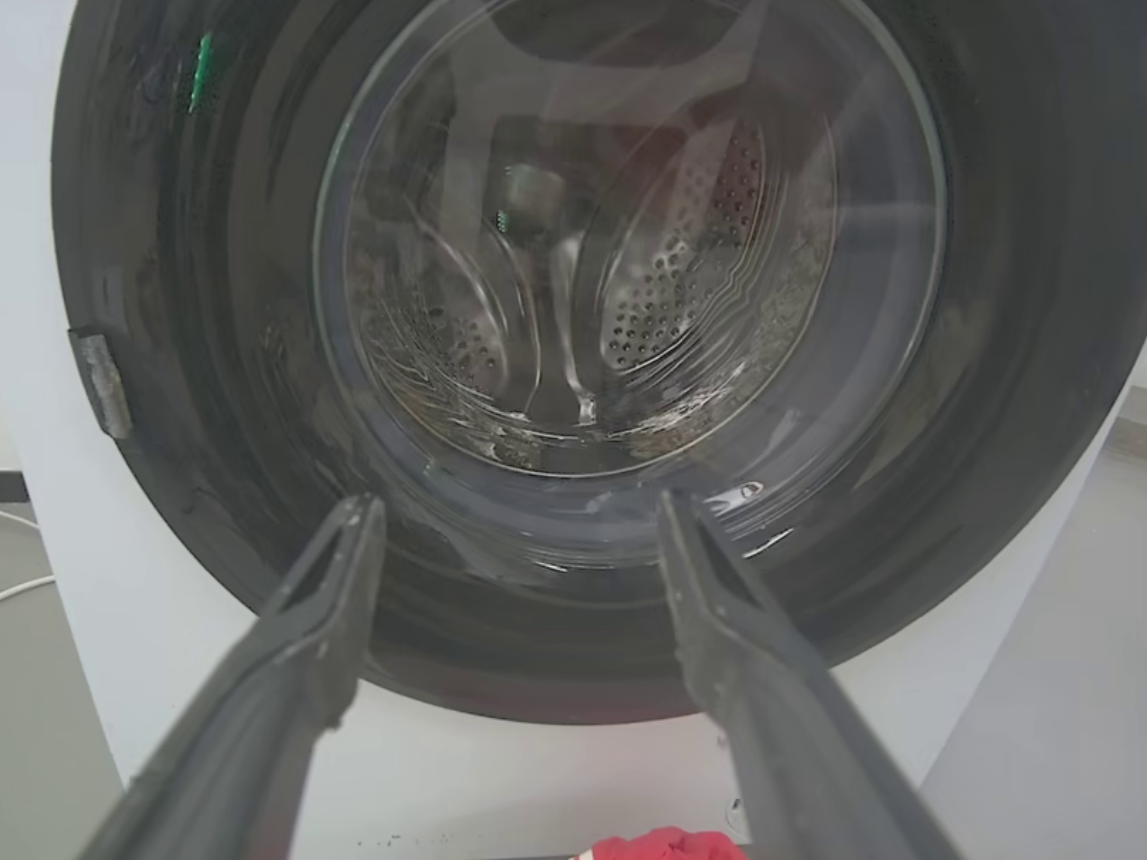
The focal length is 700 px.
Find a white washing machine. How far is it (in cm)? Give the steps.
Pixel: (358, 230)
Opposite edges: (12, 423), (1106, 423)
Size in pixels = 1106 − 12 = 1094 px
True size ≈ 54.8 cm
Distance = focal length × true size / size in pixels = 700 × 54.8 / 1094 = 35.1 cm
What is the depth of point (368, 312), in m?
0.352
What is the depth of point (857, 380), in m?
0.392
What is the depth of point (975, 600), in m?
0.463
